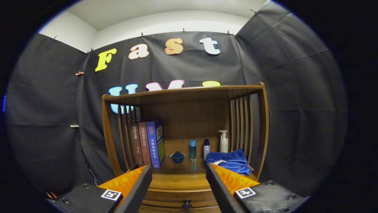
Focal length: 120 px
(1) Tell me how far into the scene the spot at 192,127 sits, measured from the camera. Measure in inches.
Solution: About 26.6 inches from the camera.
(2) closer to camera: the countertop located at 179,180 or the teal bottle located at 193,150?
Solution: Should be the countertop.
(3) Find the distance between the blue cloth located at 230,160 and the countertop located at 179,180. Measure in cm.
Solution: Roughly 21.8 centimetres.
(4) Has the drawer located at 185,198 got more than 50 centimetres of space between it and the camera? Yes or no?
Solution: No.
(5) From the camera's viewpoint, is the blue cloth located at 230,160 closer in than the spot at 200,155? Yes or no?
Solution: Yes.
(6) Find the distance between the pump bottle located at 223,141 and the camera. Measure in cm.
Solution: 56.8 centimetres from the camera.
